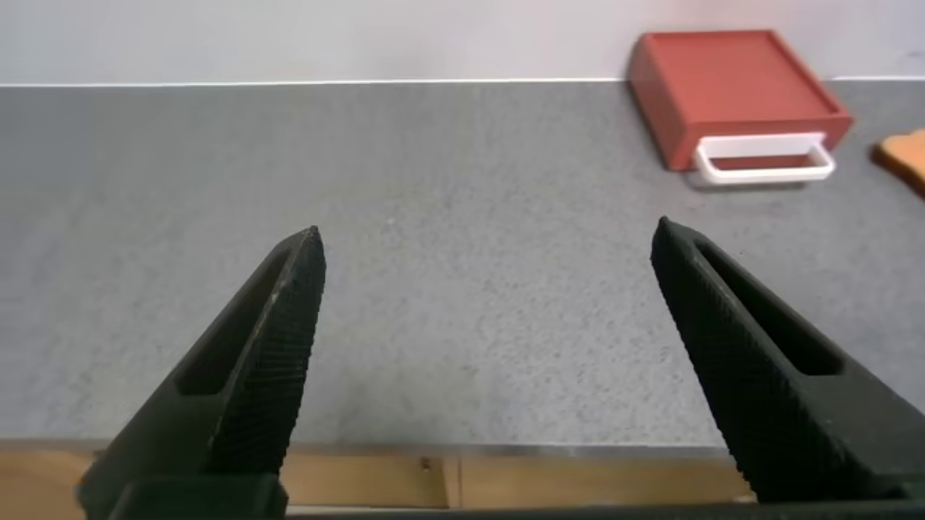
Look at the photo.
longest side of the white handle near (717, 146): 0.157 m
